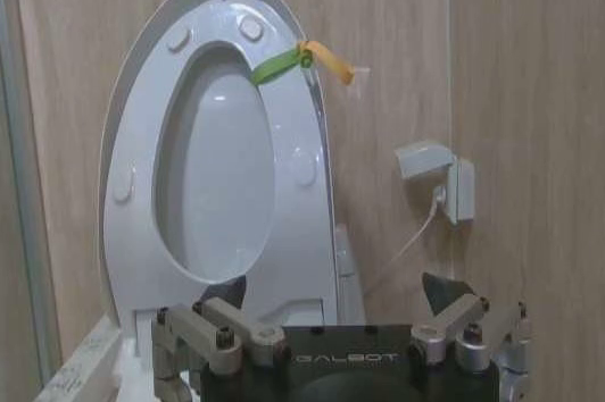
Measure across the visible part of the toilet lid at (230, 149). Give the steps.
True size ≈ 37.1 cm
Edges: (102, 157), (327, 144)
Size in the image = √((327 − 102)² + (157 − 144)²) = 225 px
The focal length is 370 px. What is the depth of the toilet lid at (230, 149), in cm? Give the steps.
Depth = focal length × true size ÷ size in the image = 370 × 37.1 ÷ 225 = 61.0 cm
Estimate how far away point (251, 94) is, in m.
0.648
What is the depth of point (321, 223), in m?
0.560
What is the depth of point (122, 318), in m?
0.614
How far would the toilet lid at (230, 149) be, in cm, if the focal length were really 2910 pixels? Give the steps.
Depth = focal length × true size ÷ size in the image = 2910 × 37.1 ÷ 225 = 479.8 cm
